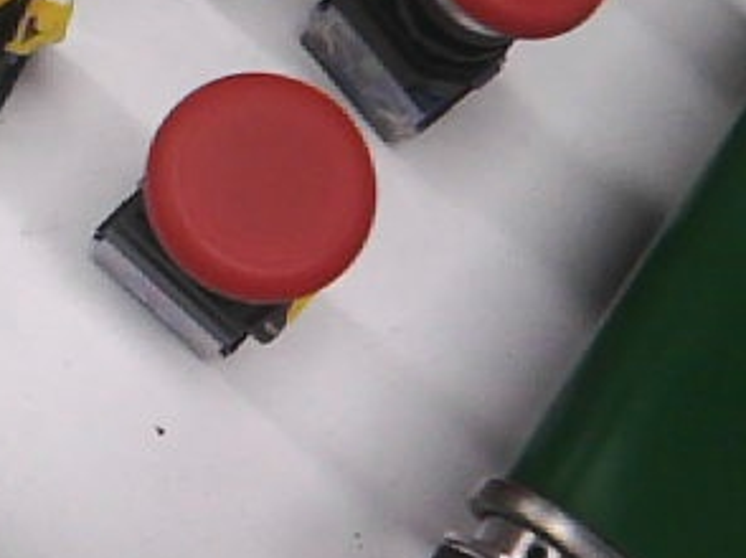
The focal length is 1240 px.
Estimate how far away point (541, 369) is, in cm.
28.5
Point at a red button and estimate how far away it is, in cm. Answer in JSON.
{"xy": [260, 178], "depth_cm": 19.9}
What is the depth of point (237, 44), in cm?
28.4
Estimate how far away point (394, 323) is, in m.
0.278
